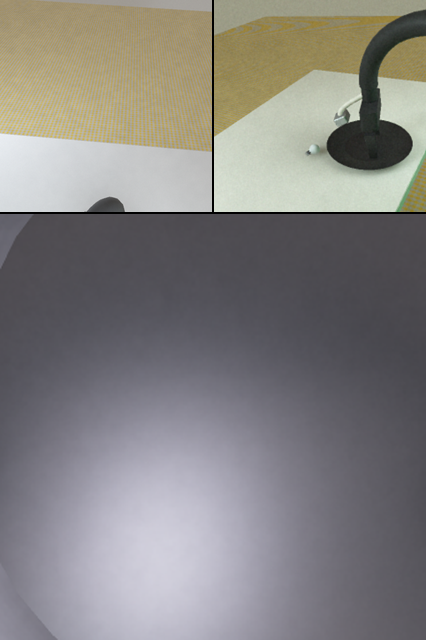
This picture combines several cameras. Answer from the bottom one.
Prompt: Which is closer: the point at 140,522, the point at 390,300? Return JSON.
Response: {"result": "point at 390,300"}

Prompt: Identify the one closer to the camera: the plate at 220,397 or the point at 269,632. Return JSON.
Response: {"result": "plate at 220,397"}

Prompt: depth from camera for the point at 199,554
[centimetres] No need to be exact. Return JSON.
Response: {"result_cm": 12}

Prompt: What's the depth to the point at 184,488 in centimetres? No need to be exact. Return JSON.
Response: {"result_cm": 12}

